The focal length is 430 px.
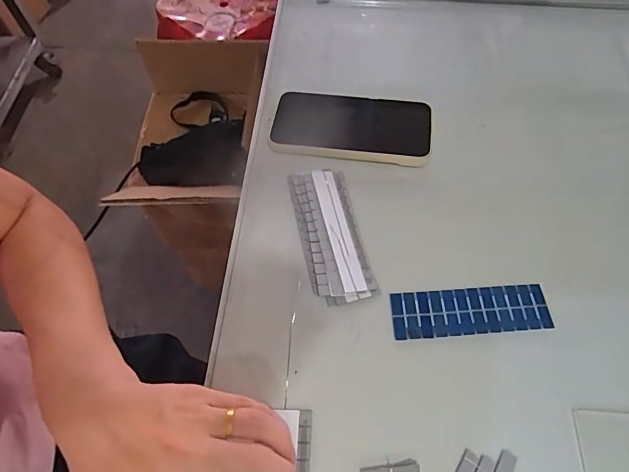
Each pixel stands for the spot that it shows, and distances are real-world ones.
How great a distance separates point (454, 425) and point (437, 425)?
0.039 ft

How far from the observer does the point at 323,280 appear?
350mm

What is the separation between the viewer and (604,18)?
1.878 feet

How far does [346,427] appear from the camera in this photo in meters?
0.304

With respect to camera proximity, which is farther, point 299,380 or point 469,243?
point 469,243

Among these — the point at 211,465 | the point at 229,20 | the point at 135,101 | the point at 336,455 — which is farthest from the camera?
the point at 135,101

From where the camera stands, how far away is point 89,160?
5.475 feet

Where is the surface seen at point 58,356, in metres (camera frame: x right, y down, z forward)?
(-0.167, 0.079, 0.289)

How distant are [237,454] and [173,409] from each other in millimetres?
50

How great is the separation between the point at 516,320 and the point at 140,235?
1213mm

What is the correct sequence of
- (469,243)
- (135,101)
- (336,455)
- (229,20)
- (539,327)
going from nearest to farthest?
(336,455) < (539,327) < (469,243) < (229,20) < (135,101)

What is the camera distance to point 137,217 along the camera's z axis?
4.356 feet

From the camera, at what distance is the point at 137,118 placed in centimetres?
165.8

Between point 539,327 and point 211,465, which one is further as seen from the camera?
point 539,327

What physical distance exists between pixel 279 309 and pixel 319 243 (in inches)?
2.52

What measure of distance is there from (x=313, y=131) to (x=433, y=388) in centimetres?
27.9

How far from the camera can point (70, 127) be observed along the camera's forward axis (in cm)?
168.5

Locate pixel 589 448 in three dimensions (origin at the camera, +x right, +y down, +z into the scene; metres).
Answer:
(0.191, 0.147, 0.291)

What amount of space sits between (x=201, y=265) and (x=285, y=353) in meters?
0.809

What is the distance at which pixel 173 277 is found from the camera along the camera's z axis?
132.3cm

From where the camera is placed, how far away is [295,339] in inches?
13.40

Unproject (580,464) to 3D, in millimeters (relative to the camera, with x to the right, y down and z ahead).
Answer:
(181, 155, 285)

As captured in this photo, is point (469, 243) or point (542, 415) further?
point (469, 243)
